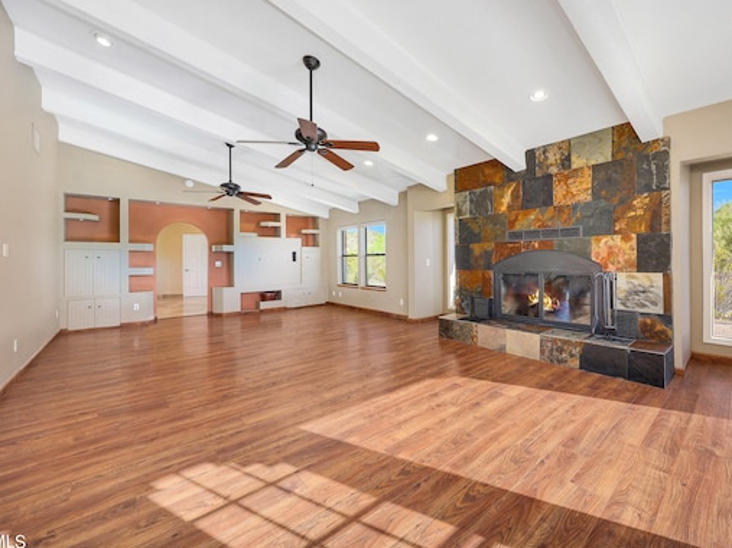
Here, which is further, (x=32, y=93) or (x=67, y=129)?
(x=67, y=129)

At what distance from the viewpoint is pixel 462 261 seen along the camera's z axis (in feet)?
18.4

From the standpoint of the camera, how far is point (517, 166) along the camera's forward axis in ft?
15.3

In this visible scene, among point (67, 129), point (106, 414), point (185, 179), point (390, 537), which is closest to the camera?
point (390, 537)

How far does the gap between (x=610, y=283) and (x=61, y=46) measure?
21.4ft

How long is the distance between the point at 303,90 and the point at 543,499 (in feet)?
13.5

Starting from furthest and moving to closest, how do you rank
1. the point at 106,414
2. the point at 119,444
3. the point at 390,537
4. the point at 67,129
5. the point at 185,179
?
1. the point at 185,179
2. the point at 67,129
3. the point at 106,414
4. the point at 119,444
5. the point at 390,537

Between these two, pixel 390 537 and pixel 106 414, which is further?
pixel 106 414

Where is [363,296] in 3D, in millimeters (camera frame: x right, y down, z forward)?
(-34, 516, 8437)

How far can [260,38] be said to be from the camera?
304 cm

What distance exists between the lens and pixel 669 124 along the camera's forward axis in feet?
11.6

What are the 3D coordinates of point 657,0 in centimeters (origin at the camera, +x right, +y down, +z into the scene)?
(202, -189, 223)

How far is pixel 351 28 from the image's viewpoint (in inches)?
105

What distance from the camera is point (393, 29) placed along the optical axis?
277 centimetres

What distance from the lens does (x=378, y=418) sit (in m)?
2.74

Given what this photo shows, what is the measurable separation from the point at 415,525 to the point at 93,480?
1.79 meters

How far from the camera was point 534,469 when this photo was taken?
80.1 inches

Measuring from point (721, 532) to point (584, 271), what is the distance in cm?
312

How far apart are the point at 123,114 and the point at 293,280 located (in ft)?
16.0

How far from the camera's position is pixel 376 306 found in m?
8.08

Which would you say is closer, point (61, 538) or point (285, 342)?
point (61, 538)

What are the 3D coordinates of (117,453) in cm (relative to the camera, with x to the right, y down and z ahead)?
(-157, 114, 236)

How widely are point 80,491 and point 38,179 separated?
4.58m
